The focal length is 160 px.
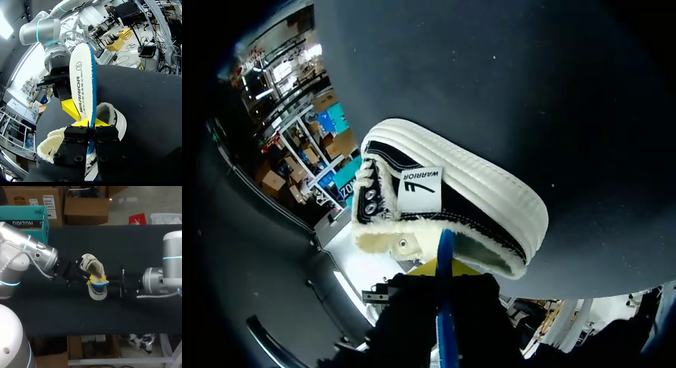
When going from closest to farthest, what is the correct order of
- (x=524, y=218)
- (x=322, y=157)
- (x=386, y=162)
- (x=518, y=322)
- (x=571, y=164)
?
1. (x=571, y=164)
2. (x=524, y=218)
3. (x=386, y=162)
4. (x=518, y=322)
5. (x=322, y=157)

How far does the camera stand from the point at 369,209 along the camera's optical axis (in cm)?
12.4

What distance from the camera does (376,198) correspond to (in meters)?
0.131

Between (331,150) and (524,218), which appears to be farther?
(331,150)

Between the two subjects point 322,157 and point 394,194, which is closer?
point 394,194

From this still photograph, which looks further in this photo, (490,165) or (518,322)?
(518,322)

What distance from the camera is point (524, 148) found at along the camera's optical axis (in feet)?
0.285

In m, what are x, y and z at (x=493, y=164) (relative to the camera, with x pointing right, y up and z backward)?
(0.038, 0.023, -0.113)

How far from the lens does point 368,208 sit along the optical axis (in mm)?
125

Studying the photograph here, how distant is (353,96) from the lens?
0.232m

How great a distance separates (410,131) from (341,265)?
4086 millimetres

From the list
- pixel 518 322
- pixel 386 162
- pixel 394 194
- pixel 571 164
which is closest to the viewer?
pixel 571 164

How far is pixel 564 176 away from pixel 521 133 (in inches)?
1.44

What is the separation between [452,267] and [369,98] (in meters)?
0.244

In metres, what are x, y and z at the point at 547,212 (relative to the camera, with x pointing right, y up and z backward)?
(0.076, -0.012, -0.098)

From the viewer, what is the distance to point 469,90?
8.5cm

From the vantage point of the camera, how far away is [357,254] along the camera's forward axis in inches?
126.28

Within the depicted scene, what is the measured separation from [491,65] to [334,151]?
9.476ft

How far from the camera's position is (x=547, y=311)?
5.294ft

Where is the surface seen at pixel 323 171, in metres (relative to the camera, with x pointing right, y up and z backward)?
(-2.031, 0.416, -2.210)

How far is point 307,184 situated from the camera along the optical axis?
6.787 feet

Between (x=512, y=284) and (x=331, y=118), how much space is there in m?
1.517

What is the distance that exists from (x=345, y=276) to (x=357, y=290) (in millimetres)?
465
